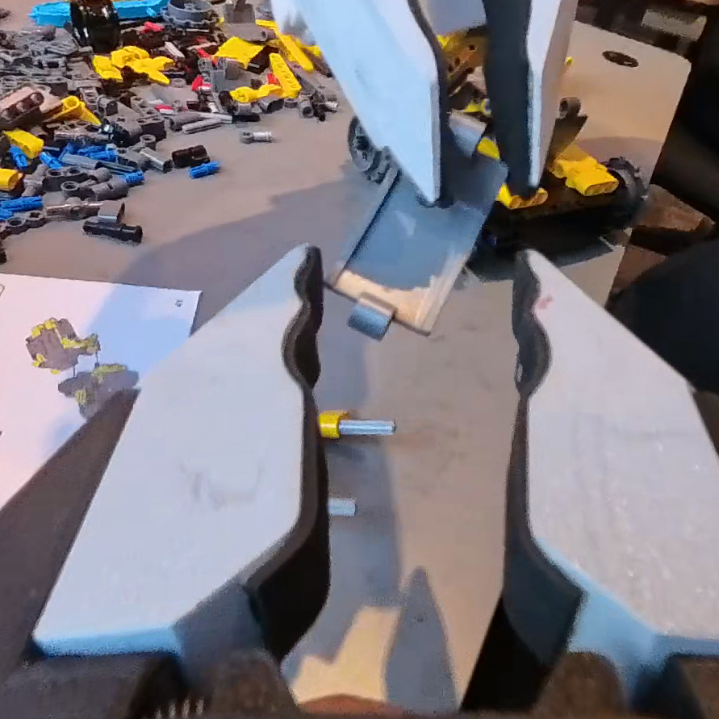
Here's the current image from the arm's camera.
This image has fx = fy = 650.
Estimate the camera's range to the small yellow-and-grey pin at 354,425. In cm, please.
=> It's 21.9cm away.
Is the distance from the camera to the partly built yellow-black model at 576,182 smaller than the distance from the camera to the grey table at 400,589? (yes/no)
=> no
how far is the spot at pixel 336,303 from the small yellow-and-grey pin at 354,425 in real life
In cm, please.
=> It comes to 7.7cm.
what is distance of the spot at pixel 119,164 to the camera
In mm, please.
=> It's about 327mm away.
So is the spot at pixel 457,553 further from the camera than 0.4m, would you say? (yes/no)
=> no
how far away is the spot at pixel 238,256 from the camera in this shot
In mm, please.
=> Its depth is about 295mm.
